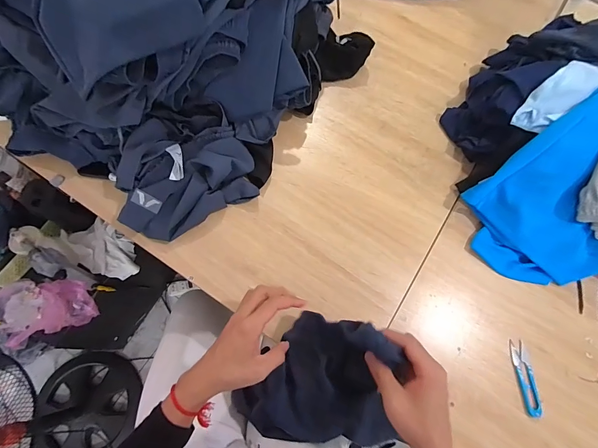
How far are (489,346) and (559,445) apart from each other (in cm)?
17.4

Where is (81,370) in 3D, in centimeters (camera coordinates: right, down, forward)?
(-85.7, 57.7, 122.3)

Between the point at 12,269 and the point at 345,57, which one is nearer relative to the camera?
the point at 345,57

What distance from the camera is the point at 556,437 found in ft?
1.780

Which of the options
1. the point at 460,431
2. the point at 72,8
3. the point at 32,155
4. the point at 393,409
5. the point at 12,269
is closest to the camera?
the point at 393,409

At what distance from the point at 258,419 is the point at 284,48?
654 mm

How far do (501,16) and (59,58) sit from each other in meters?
1.021

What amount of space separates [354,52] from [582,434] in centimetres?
85.0

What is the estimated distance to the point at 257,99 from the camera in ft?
2.063

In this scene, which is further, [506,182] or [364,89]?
[364,89]

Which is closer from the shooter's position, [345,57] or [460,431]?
[460,431]

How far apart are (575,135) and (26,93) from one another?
99.2cm

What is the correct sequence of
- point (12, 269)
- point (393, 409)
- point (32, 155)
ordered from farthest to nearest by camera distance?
point (12, 269) > point (32, 155) > point (393, 409)

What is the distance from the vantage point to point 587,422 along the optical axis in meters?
0.554

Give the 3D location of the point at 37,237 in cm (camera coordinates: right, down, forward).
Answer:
(-65.2, 3.5, 77.9)

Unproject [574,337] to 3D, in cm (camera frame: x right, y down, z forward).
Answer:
(50.1, 20.8, 60.9)

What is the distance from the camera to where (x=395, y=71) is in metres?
0.823

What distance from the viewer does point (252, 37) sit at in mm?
583

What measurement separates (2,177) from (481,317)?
3.720 ft

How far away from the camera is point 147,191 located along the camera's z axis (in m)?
0.593

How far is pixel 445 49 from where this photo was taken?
0.858m

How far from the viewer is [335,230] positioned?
2.098 feet

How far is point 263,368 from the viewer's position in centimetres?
42.0
